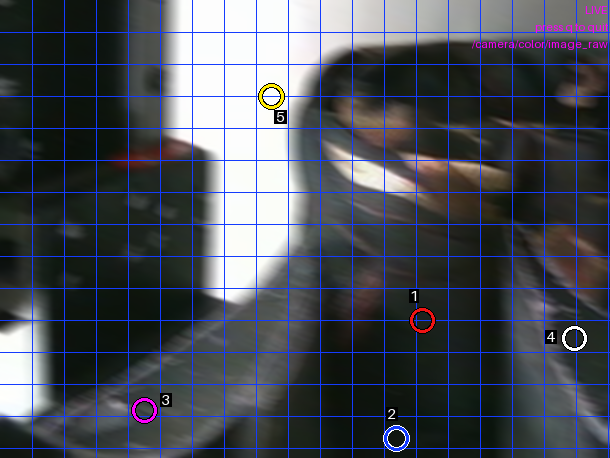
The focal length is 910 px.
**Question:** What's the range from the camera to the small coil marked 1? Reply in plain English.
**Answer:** Depth: 11.4 cm.

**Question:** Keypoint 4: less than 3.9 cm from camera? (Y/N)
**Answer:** N.

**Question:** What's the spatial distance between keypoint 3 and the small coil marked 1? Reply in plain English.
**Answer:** Approximately 4.3 cm.

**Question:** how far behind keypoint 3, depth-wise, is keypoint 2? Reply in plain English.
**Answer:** Looks like 3.9 cm.

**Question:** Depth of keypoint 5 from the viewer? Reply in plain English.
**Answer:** Close to 28.3 cm.

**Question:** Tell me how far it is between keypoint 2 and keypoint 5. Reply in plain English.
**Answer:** 17.8 cm or so.

